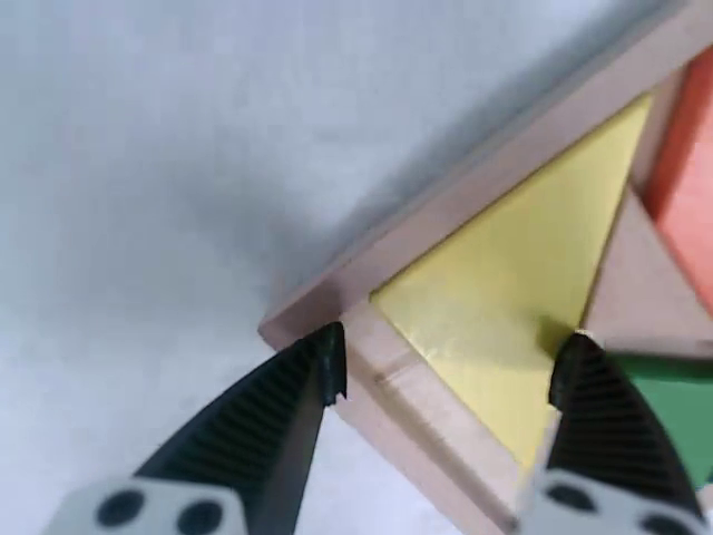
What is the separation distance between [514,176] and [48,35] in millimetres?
103

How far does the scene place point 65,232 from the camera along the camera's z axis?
0.405 feet

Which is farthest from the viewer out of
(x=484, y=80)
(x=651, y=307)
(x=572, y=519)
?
(x=651, y=307)

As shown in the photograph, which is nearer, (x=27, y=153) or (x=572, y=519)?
(x=572, y=519)

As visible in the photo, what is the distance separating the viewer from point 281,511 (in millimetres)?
89

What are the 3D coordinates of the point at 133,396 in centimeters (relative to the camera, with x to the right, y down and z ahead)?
(-6.7, 3.6, 14.4)

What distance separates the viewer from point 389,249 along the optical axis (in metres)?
0.118

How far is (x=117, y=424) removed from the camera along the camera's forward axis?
0.148 metres

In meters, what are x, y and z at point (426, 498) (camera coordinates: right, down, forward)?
(0.018, 0.072, 0.157)

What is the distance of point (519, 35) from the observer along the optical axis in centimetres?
10.2

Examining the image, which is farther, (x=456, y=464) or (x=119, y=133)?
(x=456, y=464)

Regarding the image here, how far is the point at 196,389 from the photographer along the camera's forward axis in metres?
0.142

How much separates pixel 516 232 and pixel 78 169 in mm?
103

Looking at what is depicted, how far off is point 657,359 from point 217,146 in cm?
12.5

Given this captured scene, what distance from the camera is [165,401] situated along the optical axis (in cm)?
14.4

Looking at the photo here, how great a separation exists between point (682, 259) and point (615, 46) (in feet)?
0.174

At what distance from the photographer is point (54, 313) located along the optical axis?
0.133 m

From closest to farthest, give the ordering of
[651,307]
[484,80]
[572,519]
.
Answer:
[572,519], [484,80], [651,307]

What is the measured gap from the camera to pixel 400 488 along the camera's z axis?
0.156 metres

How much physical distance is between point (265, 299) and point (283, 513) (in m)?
0.054

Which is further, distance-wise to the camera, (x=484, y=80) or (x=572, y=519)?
(x=484, y=80)

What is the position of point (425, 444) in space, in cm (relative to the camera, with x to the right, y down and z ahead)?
(1.6, 5.1, 14.5)

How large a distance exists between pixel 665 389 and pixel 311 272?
97 millimetres
